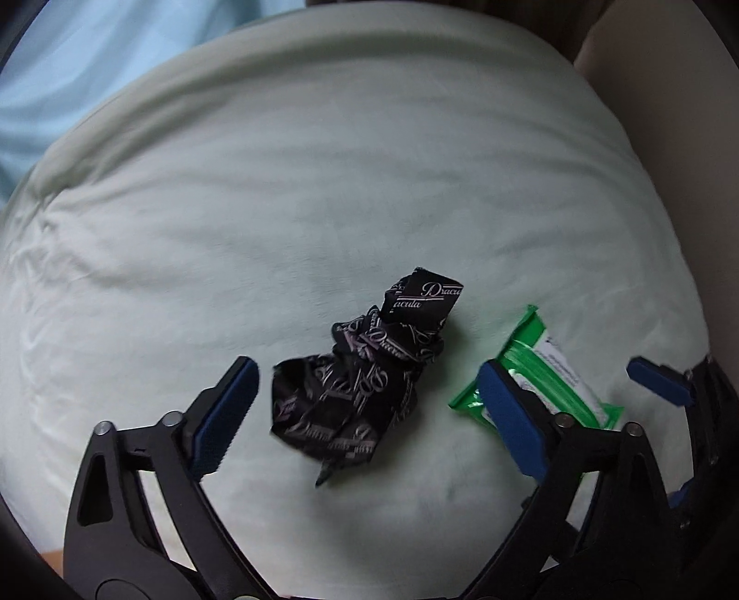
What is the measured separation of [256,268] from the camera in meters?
0.163

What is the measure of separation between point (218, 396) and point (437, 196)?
0.168m

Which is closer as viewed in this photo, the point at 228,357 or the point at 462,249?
the point at 228,357

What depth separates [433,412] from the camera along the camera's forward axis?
145 mm

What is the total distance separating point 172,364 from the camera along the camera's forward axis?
144 millimetres

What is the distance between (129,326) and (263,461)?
13.2 centimetres

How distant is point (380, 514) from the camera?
12.6 centimetres

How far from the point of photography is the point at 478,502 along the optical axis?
12.8 cm

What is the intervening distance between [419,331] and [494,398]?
4.4 centimetres

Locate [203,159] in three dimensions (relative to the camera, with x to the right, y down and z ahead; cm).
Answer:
(-13.1, -10.0, 18.3)

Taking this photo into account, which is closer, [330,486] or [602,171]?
[330,486]

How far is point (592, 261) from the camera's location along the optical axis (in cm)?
17.3

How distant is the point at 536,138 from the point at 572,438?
0.248 m

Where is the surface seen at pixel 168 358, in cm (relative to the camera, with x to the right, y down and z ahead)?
(-12.8, 4.6, 14.5)

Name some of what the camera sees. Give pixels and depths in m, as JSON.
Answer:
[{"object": "pack", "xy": [549, 374], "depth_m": 0.125}, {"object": "crumpled black cloth", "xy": [364, 374], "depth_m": 0.114}, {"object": "pale green pillow", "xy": [323, 184], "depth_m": 0.179}]

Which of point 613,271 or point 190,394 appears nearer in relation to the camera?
point 190,394

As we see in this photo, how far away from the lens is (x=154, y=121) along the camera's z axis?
18.1 cm

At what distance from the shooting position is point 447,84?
0.685 feet
